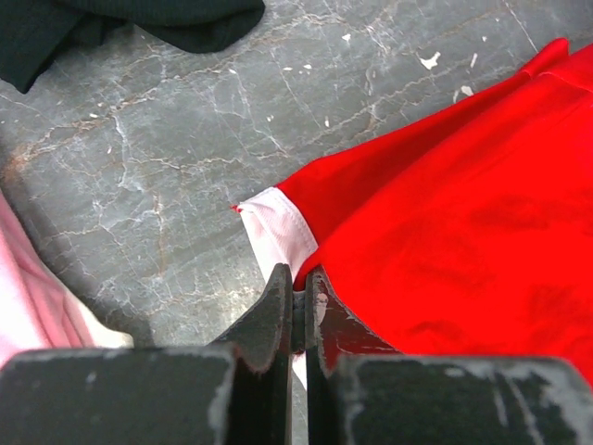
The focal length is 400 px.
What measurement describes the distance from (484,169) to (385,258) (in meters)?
0.063

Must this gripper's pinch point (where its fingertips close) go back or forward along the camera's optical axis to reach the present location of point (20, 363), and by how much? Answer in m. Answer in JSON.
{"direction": "back", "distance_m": 0.115}

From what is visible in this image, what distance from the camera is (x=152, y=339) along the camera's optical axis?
0.208m

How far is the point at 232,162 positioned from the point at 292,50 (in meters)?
0.069

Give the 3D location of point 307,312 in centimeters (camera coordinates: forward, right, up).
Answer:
(9.8, 0.3, -2.2)

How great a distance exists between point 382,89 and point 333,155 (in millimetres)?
45

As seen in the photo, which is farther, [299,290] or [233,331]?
[299,290]

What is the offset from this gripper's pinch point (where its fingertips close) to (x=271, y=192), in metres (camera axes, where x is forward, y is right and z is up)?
(0.050, -0.014, 0.034)

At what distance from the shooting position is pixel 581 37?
20.5cm

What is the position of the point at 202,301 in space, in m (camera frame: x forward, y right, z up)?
(0.208, -0.048, -0.041)

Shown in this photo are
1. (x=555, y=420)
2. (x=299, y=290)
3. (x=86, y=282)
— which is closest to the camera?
(x=555, y=420)

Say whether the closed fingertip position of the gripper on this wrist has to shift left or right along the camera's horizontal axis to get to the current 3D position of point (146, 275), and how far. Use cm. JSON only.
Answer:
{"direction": "left", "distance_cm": 8.0}

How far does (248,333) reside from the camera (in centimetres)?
8.4

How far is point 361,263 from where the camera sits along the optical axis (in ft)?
0.627

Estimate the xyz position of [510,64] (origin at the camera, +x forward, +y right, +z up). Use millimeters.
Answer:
(206, 113, 83)

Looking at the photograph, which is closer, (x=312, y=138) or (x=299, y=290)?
(x=299, y=290)

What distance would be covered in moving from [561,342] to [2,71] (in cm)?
29.4

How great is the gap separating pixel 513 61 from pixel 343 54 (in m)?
0.090

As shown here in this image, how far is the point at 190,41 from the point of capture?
211 millimetres

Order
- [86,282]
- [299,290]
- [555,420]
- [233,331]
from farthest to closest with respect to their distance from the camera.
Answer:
[86,282], [299,290], [233,331], [555,420]

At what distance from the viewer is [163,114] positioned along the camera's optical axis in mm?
218

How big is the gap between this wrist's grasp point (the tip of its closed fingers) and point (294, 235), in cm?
4.4

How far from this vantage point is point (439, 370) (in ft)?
0.105

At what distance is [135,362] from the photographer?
1.31 inches

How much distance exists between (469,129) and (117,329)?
201 mm

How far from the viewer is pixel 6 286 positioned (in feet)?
0.596
